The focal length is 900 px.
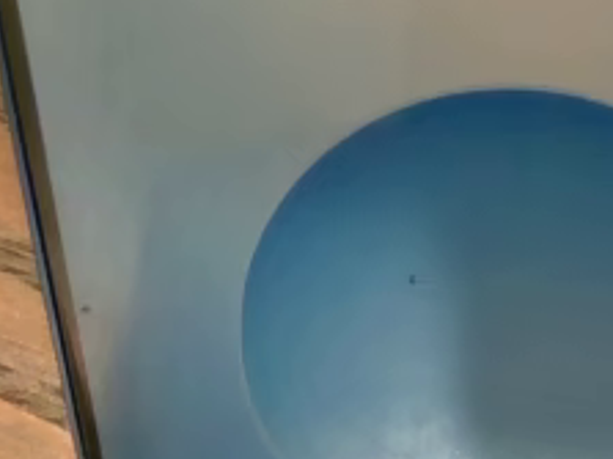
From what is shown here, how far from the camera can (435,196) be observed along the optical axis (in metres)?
0.073

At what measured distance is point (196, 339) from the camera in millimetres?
83

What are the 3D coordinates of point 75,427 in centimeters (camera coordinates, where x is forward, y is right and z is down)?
(9.2, -2.2, 1.9)

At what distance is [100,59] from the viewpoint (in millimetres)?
77

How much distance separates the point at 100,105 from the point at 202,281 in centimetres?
1.6

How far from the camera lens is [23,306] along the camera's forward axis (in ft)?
0.290

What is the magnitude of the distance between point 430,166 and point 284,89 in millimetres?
13

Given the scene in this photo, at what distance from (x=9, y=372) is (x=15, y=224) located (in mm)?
15

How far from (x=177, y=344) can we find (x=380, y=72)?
0.102 feet

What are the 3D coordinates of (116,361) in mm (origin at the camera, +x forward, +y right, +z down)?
(86, -17, 12)

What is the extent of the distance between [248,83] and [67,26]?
15 mm

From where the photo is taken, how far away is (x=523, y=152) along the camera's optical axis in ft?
0.233

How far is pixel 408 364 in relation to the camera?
7.9cm

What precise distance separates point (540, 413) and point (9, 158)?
0.165 ft

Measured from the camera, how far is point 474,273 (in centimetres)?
7.5

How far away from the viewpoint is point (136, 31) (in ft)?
0.248

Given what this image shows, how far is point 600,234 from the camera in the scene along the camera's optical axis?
0.071 m

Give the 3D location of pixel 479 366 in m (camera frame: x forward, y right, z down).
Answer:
(0.077, 0.015, 0.012)
